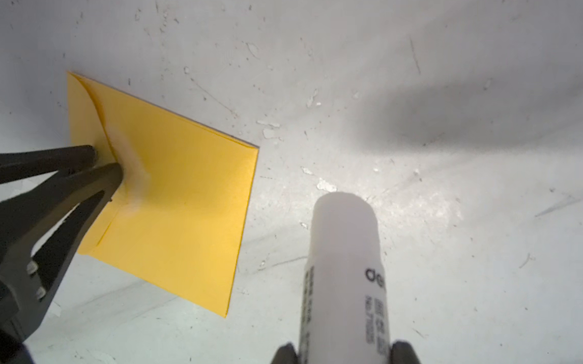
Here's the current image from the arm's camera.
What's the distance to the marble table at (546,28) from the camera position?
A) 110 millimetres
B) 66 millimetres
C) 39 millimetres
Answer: A) 110 millimetres
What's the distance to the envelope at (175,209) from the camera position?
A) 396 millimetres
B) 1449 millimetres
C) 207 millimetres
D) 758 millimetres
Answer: C) 207 millimetres
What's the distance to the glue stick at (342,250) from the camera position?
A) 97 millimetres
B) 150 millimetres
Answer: A) 97 millimetres
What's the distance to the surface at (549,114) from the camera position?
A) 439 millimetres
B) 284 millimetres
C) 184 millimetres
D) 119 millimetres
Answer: D) 119 millimetres
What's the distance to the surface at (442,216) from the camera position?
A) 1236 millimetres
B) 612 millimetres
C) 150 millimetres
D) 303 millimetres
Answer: C) 150 millimetres
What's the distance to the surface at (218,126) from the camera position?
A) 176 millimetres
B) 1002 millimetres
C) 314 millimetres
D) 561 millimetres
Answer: A) 176 millimetres
